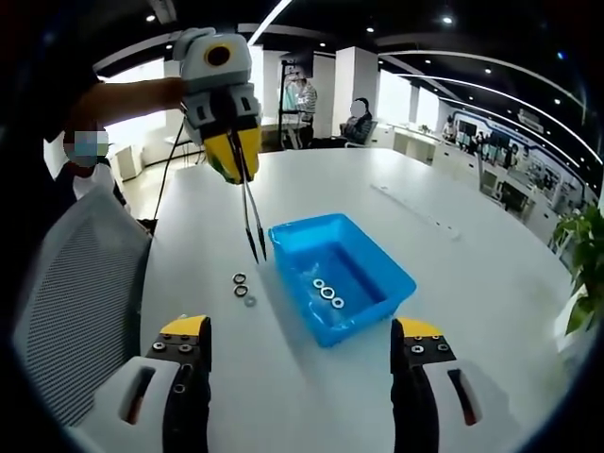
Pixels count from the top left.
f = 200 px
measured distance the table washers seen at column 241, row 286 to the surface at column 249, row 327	63 mm
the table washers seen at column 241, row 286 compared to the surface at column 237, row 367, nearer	the surface at column 237, row 367
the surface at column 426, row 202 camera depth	491 mm
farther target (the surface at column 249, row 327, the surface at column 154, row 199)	the surface at column 154, row 199
